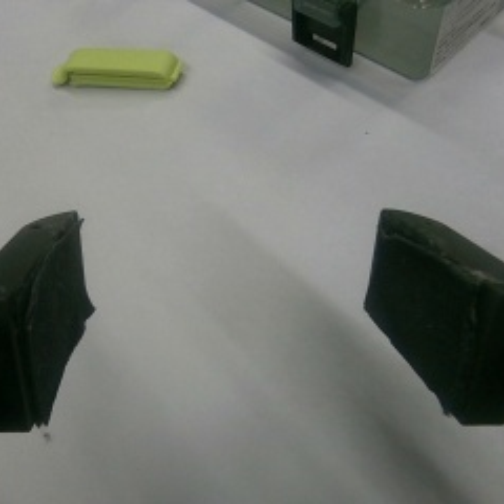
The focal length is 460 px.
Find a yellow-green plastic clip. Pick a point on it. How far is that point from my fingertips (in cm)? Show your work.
Where the fingertips would meet: pixel (230, 278), depth ≈ 11.2 cm
Yellow-green plastic clip: pixel (137, 68), depth ≈ 19.1 cm
Ahead = object depth − fingertip depth = 19.1 − 11.2 = 7.9 cm
Right of the fingertips ≈ -3.3 cm
Down from the fingertips ≈ -8.3 cm
Distance = √(ahead² + right² + down²) = √(7.9² + (-3.3)² + (-8.3)²) = 11.9 cm
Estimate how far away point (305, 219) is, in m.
0.148
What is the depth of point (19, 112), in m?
0.217
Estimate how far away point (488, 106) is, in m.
0.149
